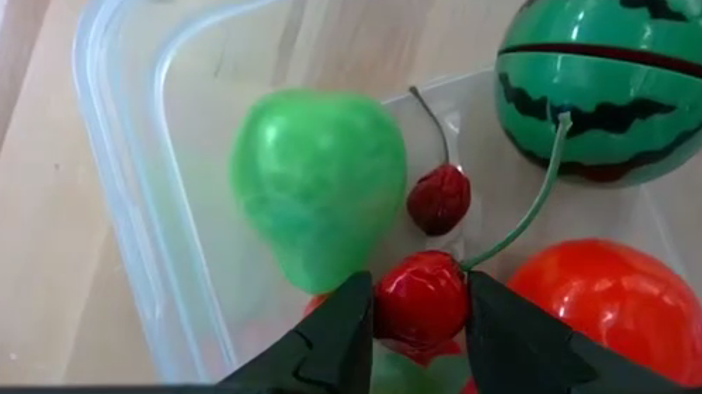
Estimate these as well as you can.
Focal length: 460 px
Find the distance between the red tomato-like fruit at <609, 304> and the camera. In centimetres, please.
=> 10.2
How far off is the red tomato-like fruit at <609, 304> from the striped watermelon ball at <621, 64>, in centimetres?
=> 5.5
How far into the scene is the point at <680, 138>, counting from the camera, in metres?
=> 0.096
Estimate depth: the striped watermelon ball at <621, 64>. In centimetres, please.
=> 9.4
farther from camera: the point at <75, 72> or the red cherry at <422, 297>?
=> point at <75, 72>
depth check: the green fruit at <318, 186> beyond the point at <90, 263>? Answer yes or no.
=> No
